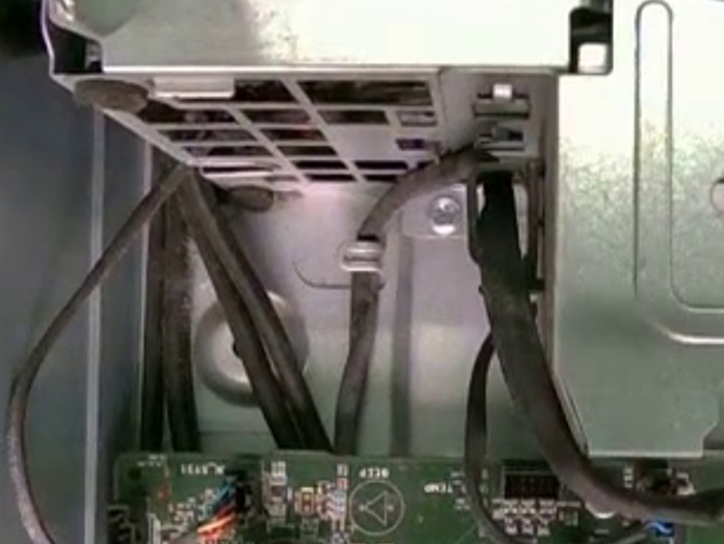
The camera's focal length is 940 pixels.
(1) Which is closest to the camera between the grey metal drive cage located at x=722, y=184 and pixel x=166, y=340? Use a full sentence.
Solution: Weighing the grey metal drive cage located at x=722, y=184 against pixel x=166, y=340 for camera distance, the nearer is the grey metal drive cage located at x=722, y=184.
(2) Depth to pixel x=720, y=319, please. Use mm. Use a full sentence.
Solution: Relative to the camera, pixel x=720, y=319 sits at a depth of 121 mm.
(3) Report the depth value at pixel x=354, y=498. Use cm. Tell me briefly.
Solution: Pixel x=354, y=498 sits 20.8 cm from the camera.
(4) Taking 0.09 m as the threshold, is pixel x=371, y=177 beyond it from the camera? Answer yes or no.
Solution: Yes
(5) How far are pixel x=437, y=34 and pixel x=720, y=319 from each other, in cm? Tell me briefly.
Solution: distance from pixel x=437, y=34 to pixel x=720, y=319 is roughly 5.6 cm
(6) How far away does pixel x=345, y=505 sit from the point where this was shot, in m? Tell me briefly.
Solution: The distance from the camera to pixel x=345, y=505 is 0.208 m.
